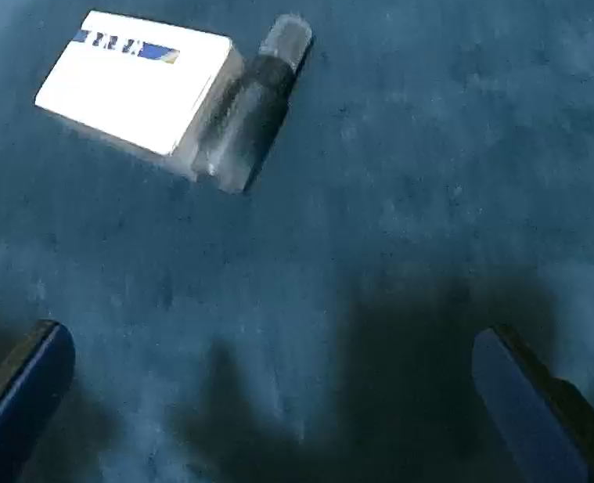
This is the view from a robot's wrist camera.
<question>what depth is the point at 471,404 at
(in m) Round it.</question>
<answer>0.17</answer>
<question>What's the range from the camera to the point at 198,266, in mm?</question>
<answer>220</answer>
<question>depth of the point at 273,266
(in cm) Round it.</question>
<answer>21</answer>
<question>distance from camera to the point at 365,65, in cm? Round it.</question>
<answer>23</answer>
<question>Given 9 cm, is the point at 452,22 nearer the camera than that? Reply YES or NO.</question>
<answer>NO</answer>
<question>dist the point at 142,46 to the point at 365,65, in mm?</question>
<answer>115</answer>
